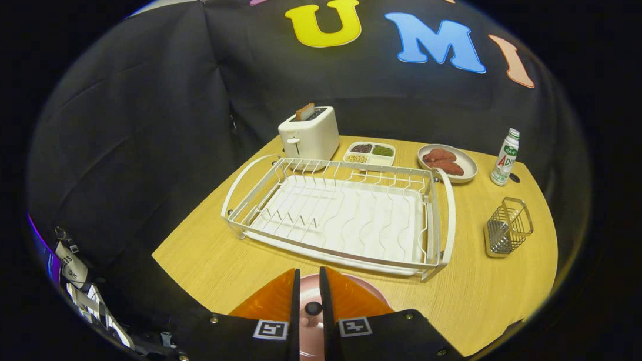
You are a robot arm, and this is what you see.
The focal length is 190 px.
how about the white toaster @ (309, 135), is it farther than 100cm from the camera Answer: No
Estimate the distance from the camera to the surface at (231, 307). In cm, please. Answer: 24.1cm
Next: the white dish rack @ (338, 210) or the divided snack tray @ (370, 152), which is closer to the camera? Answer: The white dish rack
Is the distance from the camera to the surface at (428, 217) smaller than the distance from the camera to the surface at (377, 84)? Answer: Yes
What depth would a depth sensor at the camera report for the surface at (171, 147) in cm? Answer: 65.7cm
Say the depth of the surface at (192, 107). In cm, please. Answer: 68.9cm
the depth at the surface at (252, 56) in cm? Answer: 65.9cm
